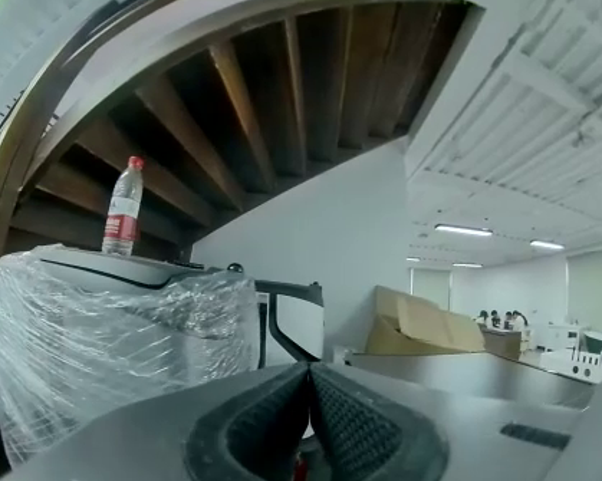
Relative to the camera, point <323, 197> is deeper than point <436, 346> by 0.82 m.
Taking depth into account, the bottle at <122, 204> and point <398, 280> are 1.62 m apart.
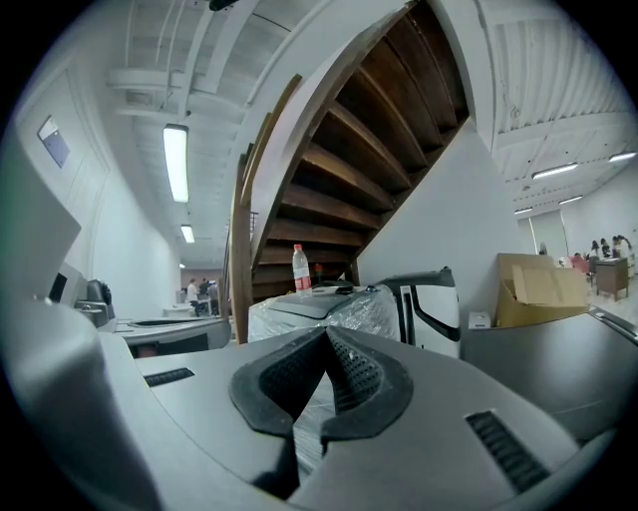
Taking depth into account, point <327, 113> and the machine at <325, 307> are 0.82 m apart.
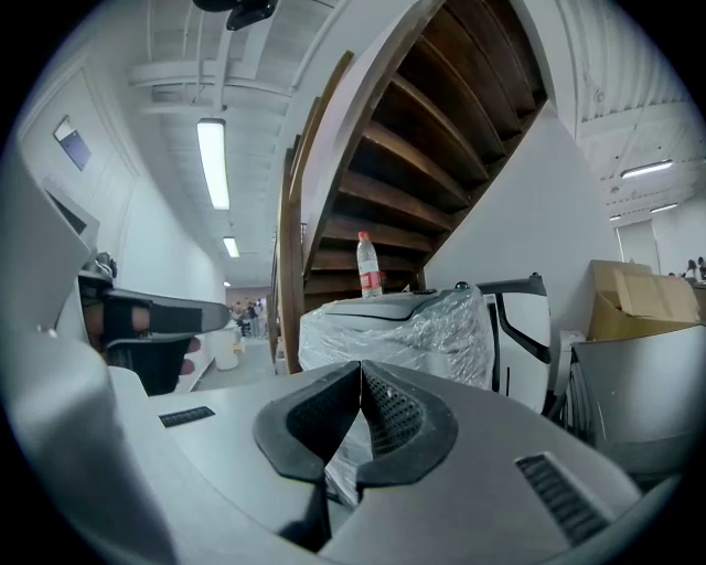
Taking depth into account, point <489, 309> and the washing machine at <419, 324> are 0.76 m apart.
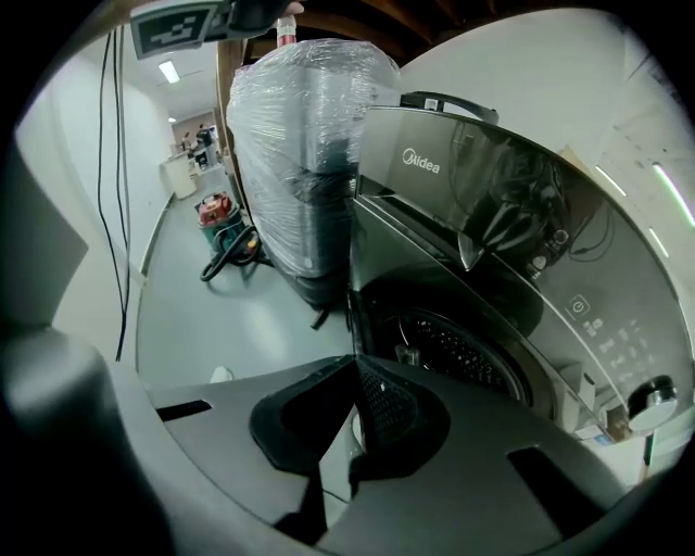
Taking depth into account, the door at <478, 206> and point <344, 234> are 0.55 m apart.
